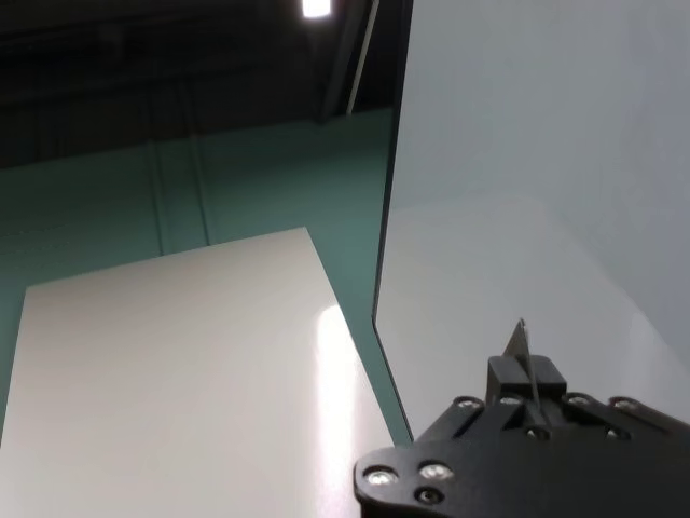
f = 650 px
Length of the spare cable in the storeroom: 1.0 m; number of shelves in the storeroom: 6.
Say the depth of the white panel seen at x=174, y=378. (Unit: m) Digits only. 1.53
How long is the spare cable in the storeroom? The spare cable in the storeroom is 1.0 m long.
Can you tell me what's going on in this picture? The camera looks upward past a mechanical gripper at two large, smooth, pale panels, with a wall, a dark ceiling and a bright light beyond them.
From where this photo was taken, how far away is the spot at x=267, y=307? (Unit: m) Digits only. 1.69
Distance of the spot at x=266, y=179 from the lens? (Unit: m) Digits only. 2.10
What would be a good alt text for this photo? A black robotic gripper in front of pale, glossy panels, with a green wall and dark ceiling behind.
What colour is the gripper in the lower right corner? Black, with silver screws
